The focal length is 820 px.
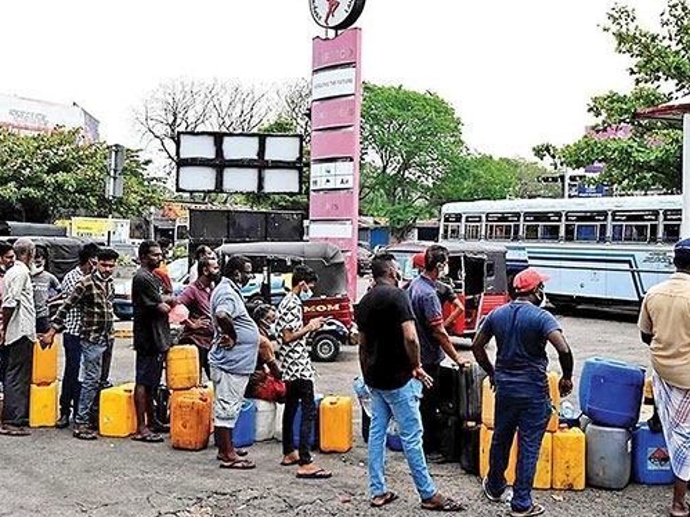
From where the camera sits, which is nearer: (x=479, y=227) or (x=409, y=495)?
(x=409, y=495)

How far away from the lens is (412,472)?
5.92m

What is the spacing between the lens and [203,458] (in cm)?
729

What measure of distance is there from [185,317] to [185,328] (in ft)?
0.73

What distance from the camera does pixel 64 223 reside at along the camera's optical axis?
3516cm

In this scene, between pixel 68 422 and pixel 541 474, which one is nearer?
pixel 541 474

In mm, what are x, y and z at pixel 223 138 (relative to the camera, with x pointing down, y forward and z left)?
(-2896, 19647, 2945)

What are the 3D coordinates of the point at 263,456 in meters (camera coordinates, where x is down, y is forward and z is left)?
(1.78, 7.37, 0.73)

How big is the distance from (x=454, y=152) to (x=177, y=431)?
46.6 m

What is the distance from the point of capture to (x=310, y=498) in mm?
6234

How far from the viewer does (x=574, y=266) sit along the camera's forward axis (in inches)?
909

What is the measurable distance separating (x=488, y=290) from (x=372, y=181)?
37282mm

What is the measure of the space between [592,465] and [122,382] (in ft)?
22.2

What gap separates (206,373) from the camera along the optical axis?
1082cm

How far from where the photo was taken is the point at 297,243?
1476 cm

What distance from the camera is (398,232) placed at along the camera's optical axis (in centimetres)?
5559

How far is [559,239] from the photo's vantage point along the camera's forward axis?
23730 millimetres

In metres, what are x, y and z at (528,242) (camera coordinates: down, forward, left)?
(-0.48, 24.69, -5.49)

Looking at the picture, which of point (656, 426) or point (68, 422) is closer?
point (656, 426)

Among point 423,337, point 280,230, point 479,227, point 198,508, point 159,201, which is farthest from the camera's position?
point 159,201

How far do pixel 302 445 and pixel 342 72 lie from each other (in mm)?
10403

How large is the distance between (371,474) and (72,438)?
10.8 ft

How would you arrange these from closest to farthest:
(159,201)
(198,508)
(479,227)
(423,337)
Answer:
1. (198,508)
2. (423,337)
3. (479,227)
4. (159,201)
